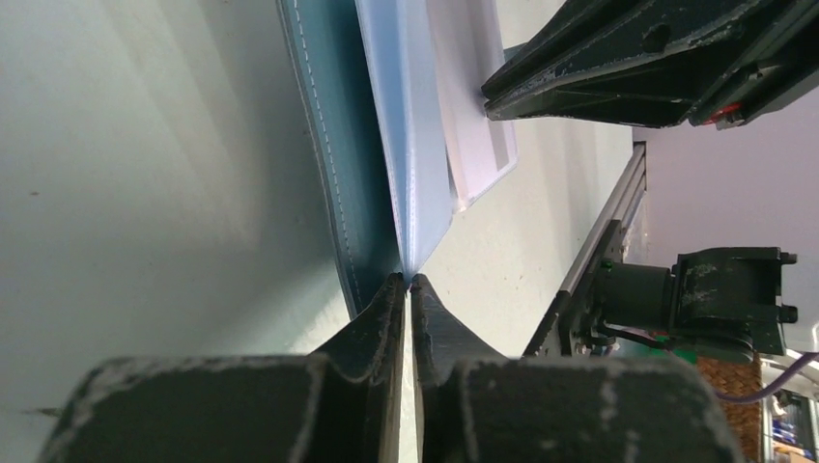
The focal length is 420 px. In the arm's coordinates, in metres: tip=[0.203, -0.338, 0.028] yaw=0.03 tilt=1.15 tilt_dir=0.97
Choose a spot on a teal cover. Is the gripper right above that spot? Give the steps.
Teal cover: at (324, 145)
Spot straight below the gripper: (362, 276)
Offset right in the picture ≈ -0.040 m
Offset up in the picture ≈ 0.044 m
Picture right, in the arm's axes = (cos(yaw), sin(yaw)) = (cos(0.03), sin(0.03)) = (1.000, 0.030)
Picture up, in the arm's axes = (-sin(yaw), cos(yaw)) = (-0.030, 1.000)
Move = offset right × picture right + offset up × picture up = -0.040 × (1.000, 0.030) + 0.044 × (-0.030, 1.000) = (-0.041, 0.043) m
New position = tip + move = (0.203, -0.338) + (-0.041, 0.043) = (0.162, -0.295) m
Length of the move = √((-0.041)² + 0.043²) = 0.059 m
Lined up (within 0.02 m)? 0.059 ≥ 0.02, so no
